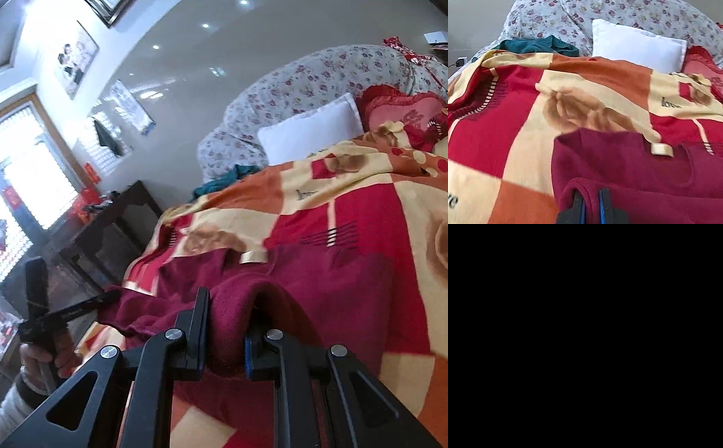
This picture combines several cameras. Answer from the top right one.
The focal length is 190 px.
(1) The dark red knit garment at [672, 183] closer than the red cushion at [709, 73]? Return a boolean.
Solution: True
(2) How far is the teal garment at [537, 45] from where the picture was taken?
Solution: Its depth is about 64.2 cm.
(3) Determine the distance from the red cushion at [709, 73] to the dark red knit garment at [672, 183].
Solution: Around 74.4 cm.
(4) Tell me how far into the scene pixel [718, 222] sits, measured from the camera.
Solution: Pixel [718, 222] sits about 17.2 cm away.
